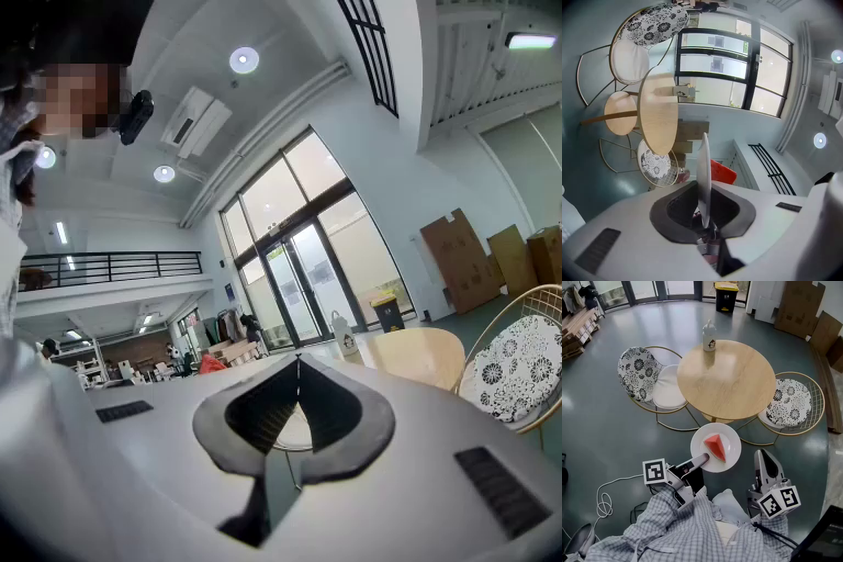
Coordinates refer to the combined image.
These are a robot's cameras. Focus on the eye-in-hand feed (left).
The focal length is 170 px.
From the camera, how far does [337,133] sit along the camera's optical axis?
2.209m

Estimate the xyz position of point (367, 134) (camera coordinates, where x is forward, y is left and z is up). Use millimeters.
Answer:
(1910, -1338, 2384)

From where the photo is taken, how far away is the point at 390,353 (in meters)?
0.498

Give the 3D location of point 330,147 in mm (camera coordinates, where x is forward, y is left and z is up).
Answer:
(2363, -818, 2372)

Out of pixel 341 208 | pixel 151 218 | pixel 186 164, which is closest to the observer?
pixel 341 208

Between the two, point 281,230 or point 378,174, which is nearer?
point 378,174

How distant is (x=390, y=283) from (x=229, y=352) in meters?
2.995

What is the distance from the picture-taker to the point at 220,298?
4.526 metres

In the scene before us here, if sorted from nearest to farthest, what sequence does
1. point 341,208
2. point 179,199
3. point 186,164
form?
1. point 341,208
2. point 186,164
3. point 179,199

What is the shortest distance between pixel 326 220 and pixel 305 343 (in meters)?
2.635

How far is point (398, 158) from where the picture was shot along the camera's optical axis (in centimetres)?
172.1

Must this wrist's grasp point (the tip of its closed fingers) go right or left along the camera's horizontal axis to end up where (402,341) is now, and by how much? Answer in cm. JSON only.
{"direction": "right", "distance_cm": 46.9}

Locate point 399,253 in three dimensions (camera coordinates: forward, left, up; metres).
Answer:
(2.007, -1.680, 0.397)

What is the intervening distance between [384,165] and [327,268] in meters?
1.995

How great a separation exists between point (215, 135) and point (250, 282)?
12.100 feet

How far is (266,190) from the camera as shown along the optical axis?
3738mm

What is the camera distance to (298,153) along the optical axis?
10.114 ft

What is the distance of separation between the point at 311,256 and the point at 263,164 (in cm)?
263.0

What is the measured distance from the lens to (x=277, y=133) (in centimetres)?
294.5

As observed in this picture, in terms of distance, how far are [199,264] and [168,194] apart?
2241 mm

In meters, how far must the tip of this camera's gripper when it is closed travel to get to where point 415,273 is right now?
2.585

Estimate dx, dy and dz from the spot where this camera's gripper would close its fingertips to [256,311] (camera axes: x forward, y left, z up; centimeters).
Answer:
(422.3, 65.7, -74.3)

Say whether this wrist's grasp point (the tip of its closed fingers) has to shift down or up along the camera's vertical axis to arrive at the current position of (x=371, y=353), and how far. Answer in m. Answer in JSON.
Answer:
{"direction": "down", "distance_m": 0.249}

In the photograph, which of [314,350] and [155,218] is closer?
[314,350]

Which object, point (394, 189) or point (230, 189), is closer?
point (394, 189)

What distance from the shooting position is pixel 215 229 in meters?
4.465

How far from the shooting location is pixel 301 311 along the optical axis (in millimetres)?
3527
